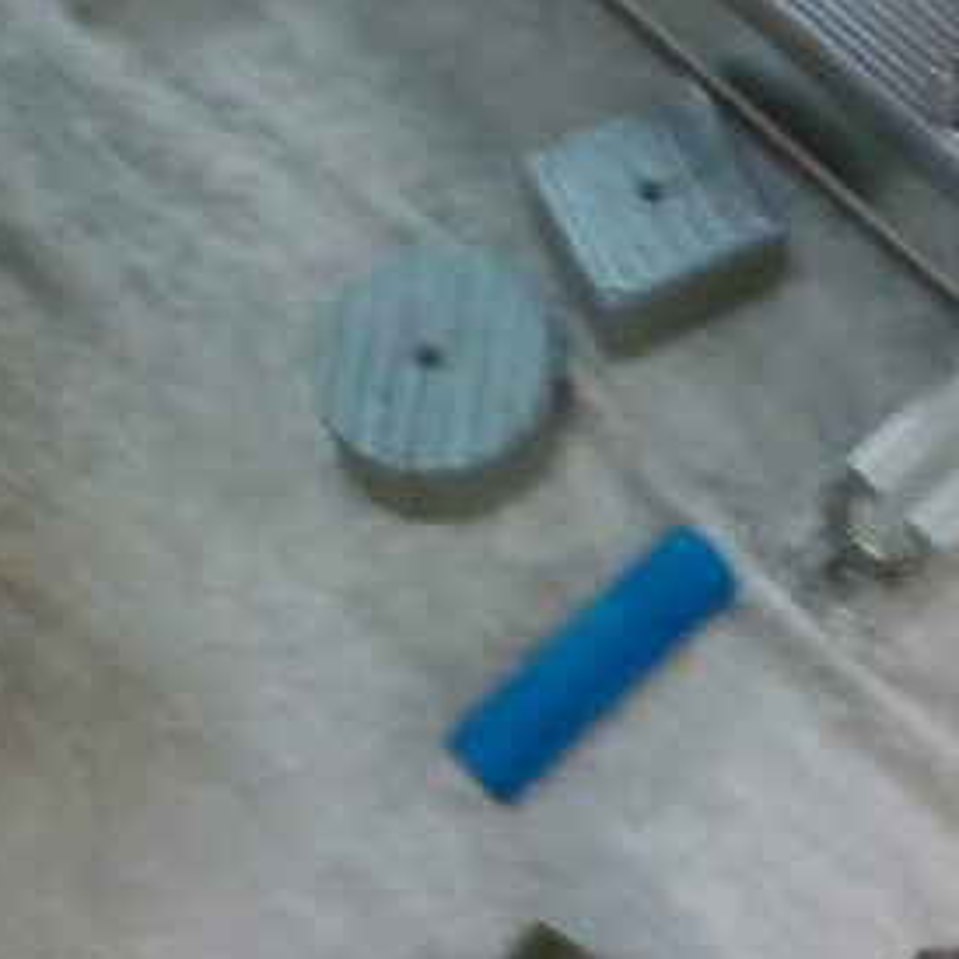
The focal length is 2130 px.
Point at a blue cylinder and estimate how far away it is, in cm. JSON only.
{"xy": [593, 663], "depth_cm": 40.8}
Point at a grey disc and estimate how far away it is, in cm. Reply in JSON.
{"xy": [446, 362], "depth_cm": 41.9}
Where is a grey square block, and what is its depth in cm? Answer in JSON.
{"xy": [663, 225], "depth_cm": 42.3}
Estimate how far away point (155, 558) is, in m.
0.442
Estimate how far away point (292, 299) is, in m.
0.459
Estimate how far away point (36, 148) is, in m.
0.478
